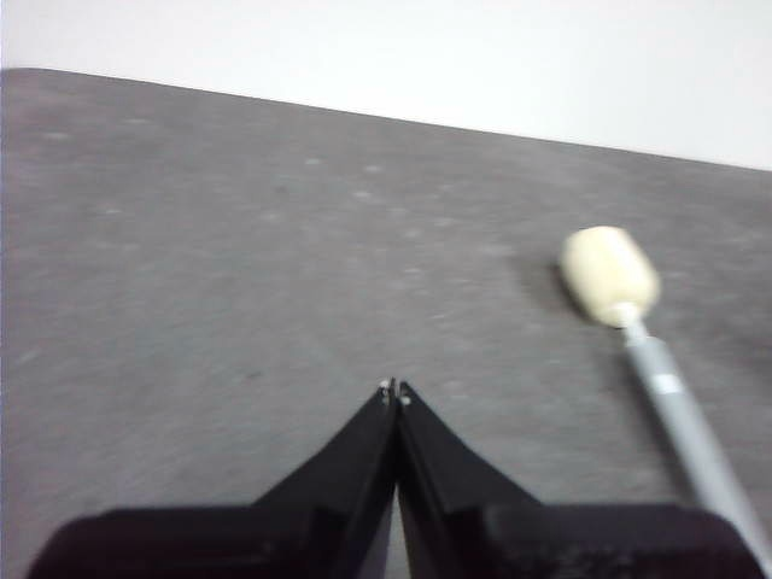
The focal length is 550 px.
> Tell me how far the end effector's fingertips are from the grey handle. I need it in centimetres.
Approximately 24.0 centimeters.
